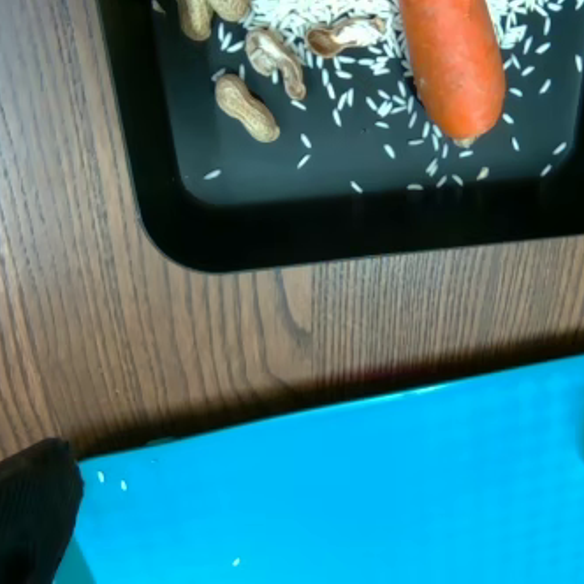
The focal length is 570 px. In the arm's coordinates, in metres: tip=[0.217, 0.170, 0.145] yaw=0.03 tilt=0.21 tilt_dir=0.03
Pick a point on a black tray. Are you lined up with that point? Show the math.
Black tray: pixel (277, 215)
Where the gripper would land: (271, 190)
Error right in the image ≈ 0.002 m
Error up in the image ≈ -0.009 m
Image right, in the arm's axes = (cos(yaw), sin(yaw)) = (cos(0.03), sin(0.03)) = (1.000, 0.030)
Image up, in the arm's axes = (-sin(yaw), cos(yaw)) = (-0.030, 1.000)
Move = error right × image right + error up × image up = 0.002 × (1.000, 0.030) + (-0.009) × (-0.030, 1.000) = (0.002, -0.009) m
Goal = tip + move = (0.217, 0.170) + (0.002, -0.009) = (0.219, 0.161) m
Length of the move = √(0.002² + (-0.009)²) = 0.009 m
Lined up (within 0.02 m)? 0.009 < 0.02, so yes
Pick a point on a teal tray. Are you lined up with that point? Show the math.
Teal tray: pixel (433, 484)
Where the gripper would land: (271, 190)
Error right in the image ≈ 0.082 m
Error up in the image ≈ -0.179 m
Image right, in the arm's axes = (cos(yaw), sin(yaw)) = (cos(0.03), sin(0.03)) = (1.000, 0.030)
Image up, in the arm's axes = (-sin(yaw), cos(yaw)) = (-0.030, 1.000)
Move = error right × image right + error up × image up = 0.082 × (1.000, 0.030) + (-0.179) × (-0.030, 1.000) = (0.087, -0.177) m
Goal = tip + move = (0.217, 0.170) + (0.087, -0.177) = (0.304, -0.007) m
Length of the move = √(0.087² + (-0.177)²) = 0.197 m
Lined up (within 0.02 m)? 0.197 ≥ 0.02, so no
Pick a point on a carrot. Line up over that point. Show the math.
Carrot: pixel (449, 29)
Where the gripper would land: (271, 190)
Error right in the image ≈ 0.059 m
Error up in the image ≈ 0.061 m
Image right, in the arm's axes = (cos(yaw), sin(yaw)) = (cos(0.03), sin(0.03)) = (1.000, 0.030)
Image up, in the arm's axes = (-sin(yaw), cos(yaw)) = (-0.030, 1.000)
Move = error right × image right + error up × image up = 0.059 × (1.000, 0.030) + 0.061 × (-0.030, 1.000) = (0.057, 0.063) m
Goal = tip + move = (0.217, 0.170) + (0.057, 0.063) = (0.274, 0.233) m
Length of the move = √(0.057² + 0.063²) = 0.085 m
Lined up before moving (within 0.02 m)? 0.085 ≥ 0.02, so no
